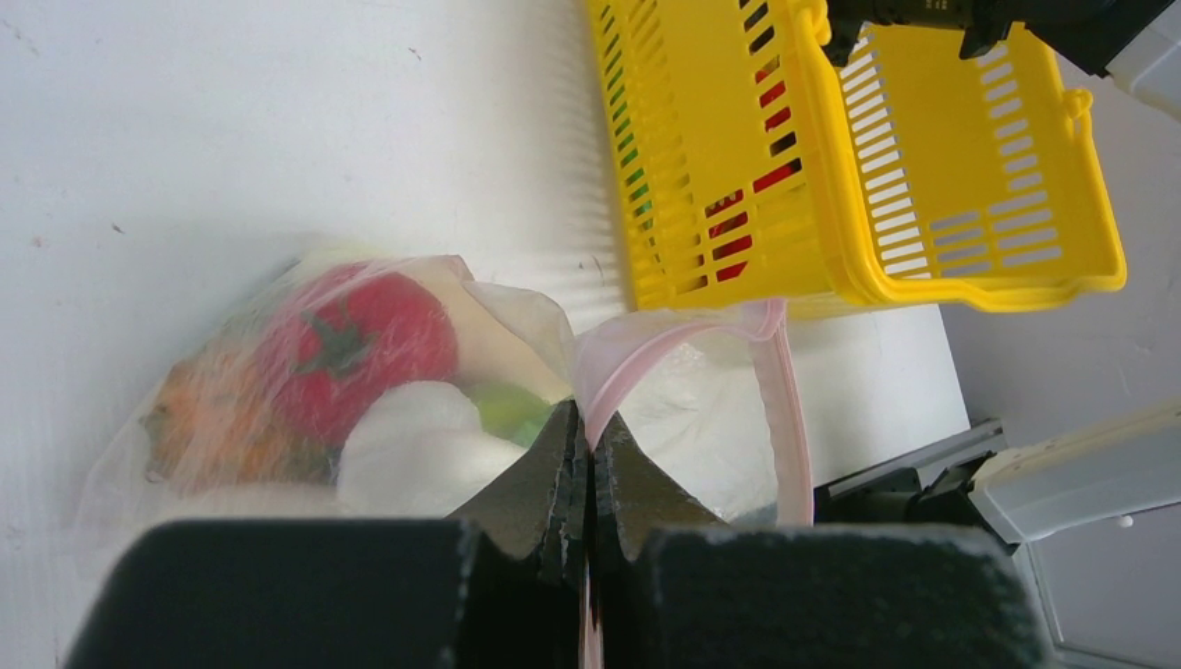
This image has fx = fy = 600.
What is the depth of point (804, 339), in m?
0.617
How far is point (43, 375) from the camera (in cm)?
32.6
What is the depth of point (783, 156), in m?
0.328
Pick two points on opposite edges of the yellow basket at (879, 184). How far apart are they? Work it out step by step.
Physical size ≈ 35.8 cm
Edge pixels: (614, 158), (1096, 158)
Size in the image = 1096 - 614 = 482 px
